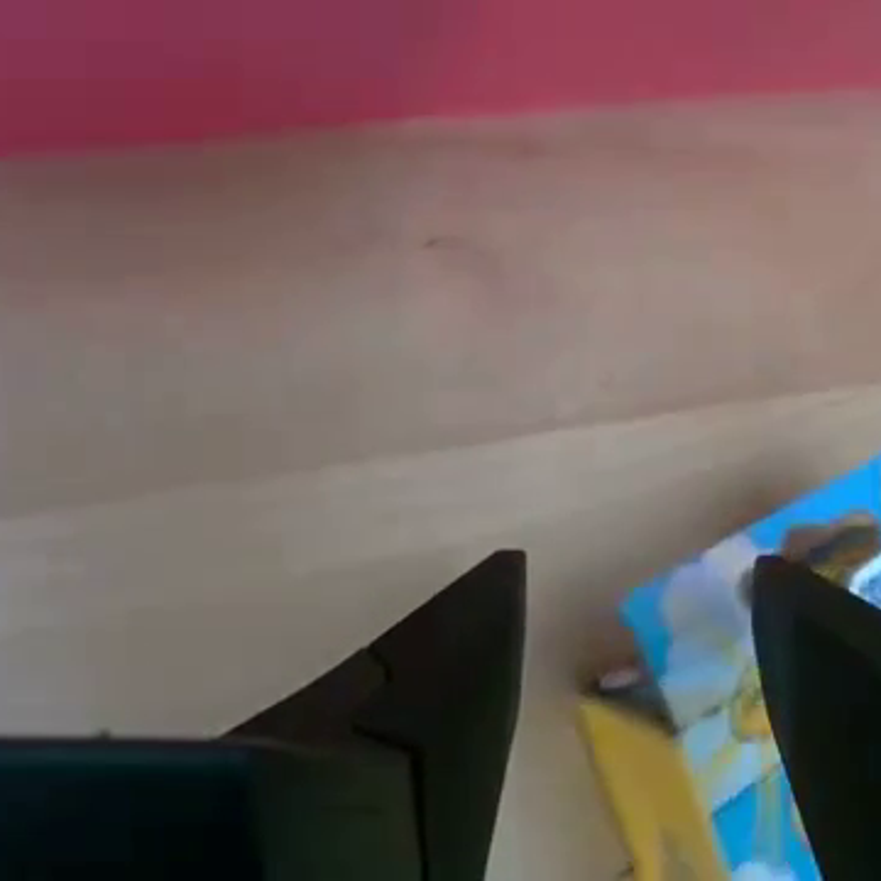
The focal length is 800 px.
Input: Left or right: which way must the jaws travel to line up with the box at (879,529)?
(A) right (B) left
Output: A
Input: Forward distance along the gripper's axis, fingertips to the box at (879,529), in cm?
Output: 0.7 centimetres
